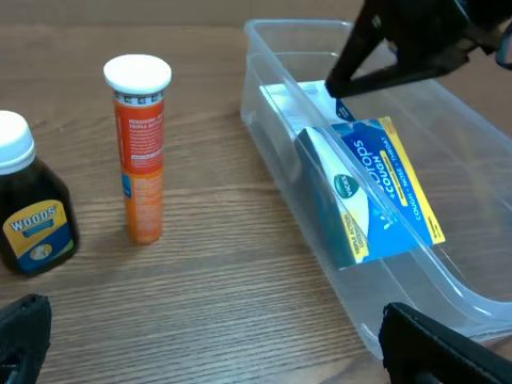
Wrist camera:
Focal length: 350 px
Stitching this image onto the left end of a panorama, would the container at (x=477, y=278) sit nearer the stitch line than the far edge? yes
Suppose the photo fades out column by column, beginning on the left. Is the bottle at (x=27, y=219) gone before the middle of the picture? yes
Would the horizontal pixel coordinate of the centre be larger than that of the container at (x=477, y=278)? no
